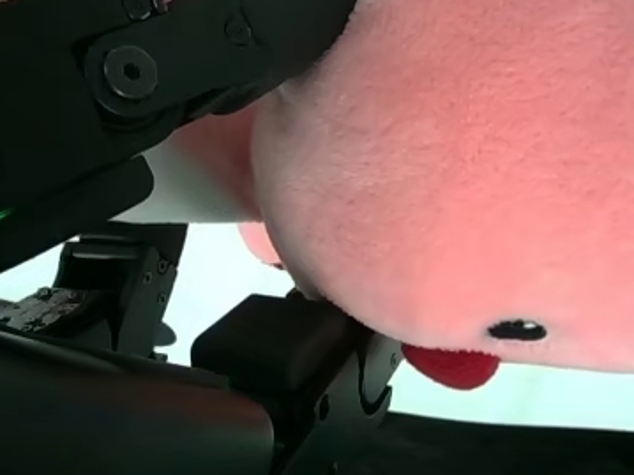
Need depth of the spot at pixel 414,401 from the camera. Measure in m.
Answer:
0.388
Which object has the greater depth, the spot at pixel 495,9 or the spot at pixel 421,389?
Answer:
spot at pixel 421,389
Find out if the spot at pixel 435,398 is farther than 0.2 m from the camera
Answer:
Yes
Along the optical axis, what's the offset from the spot at pixel 437,39 to the spot at pixel 272,281 (m)?
Answer:
0.190
So how far away from us is the spot at pixel 209,278 in this picture (m)?
Answer:
0.311
What's the spatial distance between the spot at pixel 495,9 and the spot at pixel 435,398 (m)?
Answer:
0.296
Quick check: how far is the spot at pixel 209,278 from the spot at pixel 414,401 (m)?
Answer:
0.147
